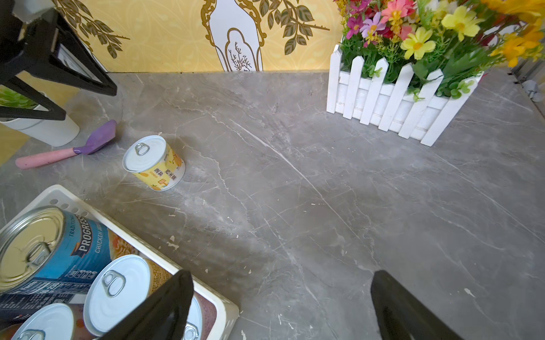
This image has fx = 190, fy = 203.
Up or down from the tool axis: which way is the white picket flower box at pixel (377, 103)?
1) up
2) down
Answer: 1
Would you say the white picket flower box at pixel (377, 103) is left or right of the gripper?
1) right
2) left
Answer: 1
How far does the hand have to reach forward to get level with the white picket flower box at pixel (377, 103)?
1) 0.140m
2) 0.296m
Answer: 2
